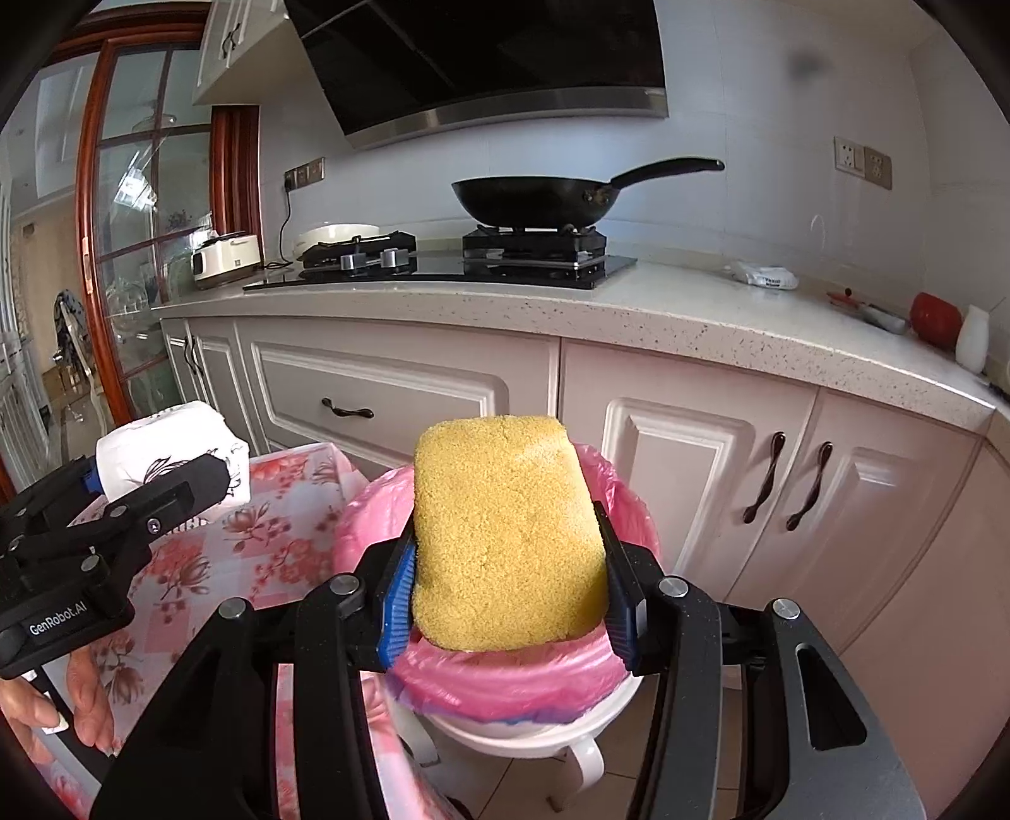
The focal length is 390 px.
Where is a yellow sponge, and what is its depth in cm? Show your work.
Pixel: (510, 545)
Edge pixels: (416, 538), (598, 527)
Size in the image = √((598 − 416)² + (538 − 527)²) = 182 px
Actual size ≈ 4.6 cm
Depth = focal length × actual size / size in the image = 390 × 4.6 / 182 = 9.9 cm
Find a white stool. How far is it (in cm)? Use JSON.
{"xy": [524, 738], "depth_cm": 28.5}
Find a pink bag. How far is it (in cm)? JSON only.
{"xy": [552, 682], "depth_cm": 18.5}
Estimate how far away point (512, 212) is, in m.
0.574
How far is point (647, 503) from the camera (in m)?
0.459
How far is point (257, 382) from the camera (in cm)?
75.0
